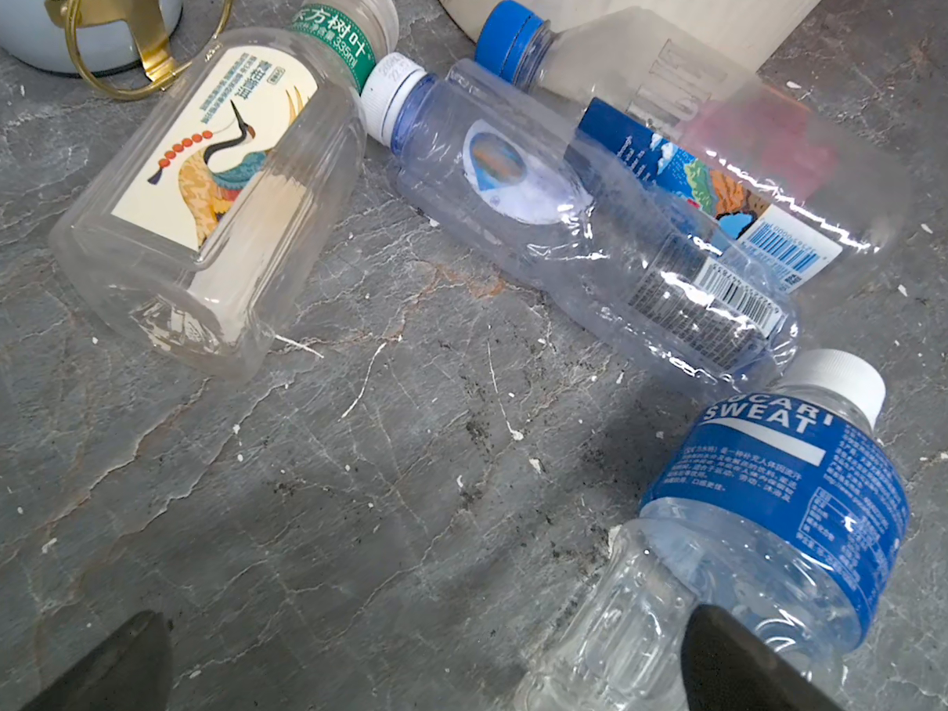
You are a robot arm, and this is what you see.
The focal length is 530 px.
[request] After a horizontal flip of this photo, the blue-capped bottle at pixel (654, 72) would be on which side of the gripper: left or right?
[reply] left
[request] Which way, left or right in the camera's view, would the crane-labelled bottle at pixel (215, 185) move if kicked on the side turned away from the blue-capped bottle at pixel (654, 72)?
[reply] right
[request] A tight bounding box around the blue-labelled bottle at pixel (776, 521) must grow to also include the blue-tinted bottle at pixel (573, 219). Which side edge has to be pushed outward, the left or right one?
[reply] left
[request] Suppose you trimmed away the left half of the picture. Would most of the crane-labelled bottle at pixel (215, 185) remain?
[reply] no
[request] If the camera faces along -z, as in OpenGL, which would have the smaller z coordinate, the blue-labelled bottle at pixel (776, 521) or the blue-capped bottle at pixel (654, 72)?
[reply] the blue-capped bottle
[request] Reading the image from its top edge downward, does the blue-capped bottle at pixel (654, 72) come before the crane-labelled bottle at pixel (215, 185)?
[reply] yes
